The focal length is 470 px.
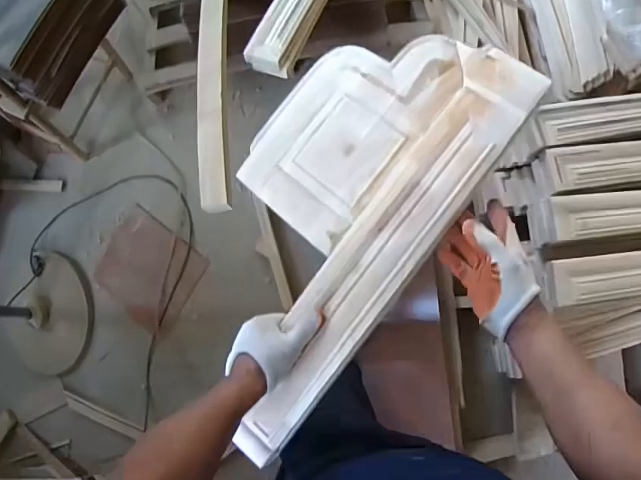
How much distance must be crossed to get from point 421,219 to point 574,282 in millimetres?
463

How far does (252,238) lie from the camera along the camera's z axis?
1381 millimetres

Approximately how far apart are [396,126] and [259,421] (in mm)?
413

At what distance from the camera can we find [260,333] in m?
0.564

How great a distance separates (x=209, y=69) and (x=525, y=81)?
73.3cm

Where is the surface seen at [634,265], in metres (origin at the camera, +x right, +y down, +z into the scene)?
(0.619, 0.057, 0.777)

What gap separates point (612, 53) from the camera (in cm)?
105.7

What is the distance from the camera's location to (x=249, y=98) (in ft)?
4.910

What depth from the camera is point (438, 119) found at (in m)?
0.539

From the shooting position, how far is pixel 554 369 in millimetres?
405

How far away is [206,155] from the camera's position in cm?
97.7

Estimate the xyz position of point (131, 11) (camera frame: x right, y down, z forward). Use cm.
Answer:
(-83.6, -89.2, 164.1)

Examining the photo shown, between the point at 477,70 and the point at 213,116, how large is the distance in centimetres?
62.9

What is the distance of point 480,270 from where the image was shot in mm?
517

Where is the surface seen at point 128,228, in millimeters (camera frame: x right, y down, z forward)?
(-656, -34, 1481)

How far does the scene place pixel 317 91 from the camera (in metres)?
0.614
